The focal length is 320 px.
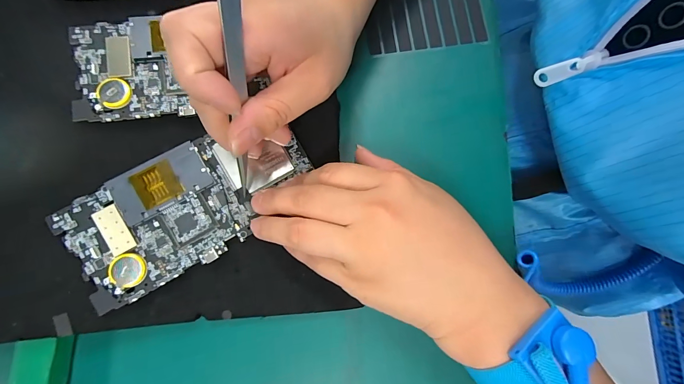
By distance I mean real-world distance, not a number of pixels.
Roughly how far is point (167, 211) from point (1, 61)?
0.14 m

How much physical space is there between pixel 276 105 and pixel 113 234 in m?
0.13

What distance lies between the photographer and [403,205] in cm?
15.9

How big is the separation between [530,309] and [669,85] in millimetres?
125

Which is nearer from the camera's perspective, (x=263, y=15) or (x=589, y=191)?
(x=263, y=15)

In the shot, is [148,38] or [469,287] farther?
[148,38]

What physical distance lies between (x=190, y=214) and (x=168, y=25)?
0.383 ft

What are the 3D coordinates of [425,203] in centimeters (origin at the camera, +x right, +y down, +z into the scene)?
(4.3, 0.6, 16.5)

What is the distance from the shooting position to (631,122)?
16.5 centimetres

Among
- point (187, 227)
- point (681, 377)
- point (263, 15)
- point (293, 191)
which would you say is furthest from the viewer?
point (681, 377)

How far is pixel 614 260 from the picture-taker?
27.4 cm

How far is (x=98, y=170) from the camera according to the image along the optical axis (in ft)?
0.67

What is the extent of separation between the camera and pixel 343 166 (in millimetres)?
185

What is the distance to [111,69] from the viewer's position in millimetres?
212

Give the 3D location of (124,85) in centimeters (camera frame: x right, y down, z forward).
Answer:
(-14.4, -7.1, 21.0)

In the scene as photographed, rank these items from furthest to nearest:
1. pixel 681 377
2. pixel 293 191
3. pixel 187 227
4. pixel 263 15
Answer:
pixel 681 377
pixel 187 227
pixel 293 191
pixel 263 15

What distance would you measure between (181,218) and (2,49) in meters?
0.16

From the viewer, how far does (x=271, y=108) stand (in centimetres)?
16.0

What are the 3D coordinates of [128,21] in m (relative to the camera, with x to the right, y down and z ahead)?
(-0.148, -0.118, 0.220)

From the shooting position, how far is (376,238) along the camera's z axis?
0.516ft

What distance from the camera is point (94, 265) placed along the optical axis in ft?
0.63

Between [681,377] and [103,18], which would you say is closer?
[103,18]

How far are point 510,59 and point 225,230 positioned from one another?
0.29m
